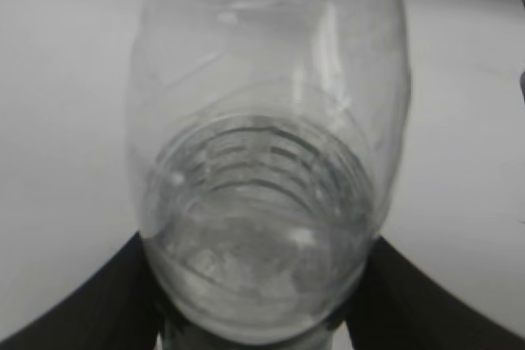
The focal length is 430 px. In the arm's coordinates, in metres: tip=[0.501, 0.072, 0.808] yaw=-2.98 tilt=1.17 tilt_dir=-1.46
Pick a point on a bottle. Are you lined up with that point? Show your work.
Bottle: at (321, 35)
Where the gripper would land if it went straight down: (235, 319)
Gap right in the image ≈ 0.055 m
Gap up in the image ≈ 0.202 m
Image right, in the arm's axes = (cos(yaw), sin(yaw)) = (cos(-2.98), sin(-2.98)) = (-0.987, -0.161)
Image up, in the arm's axes = (-sin(yaw), cos(yaw)) = (0.161, -0.987)
Move = gap right × image right + gap up × image up = 0.055 × (-0.987, -0.161) + 0.202 × (0.161, -0.987) = (-0.022, -0.208) m
Goal = tip + move = (0.501, 0.072) + (-0.022, -0.208) = (0.479, -0.136) m
Length of the move = √((-0.022)² + (-0.208)²) = 0.209 m
Lined up (within 0.02 m)? 0.209 ≥ 0.02, so no
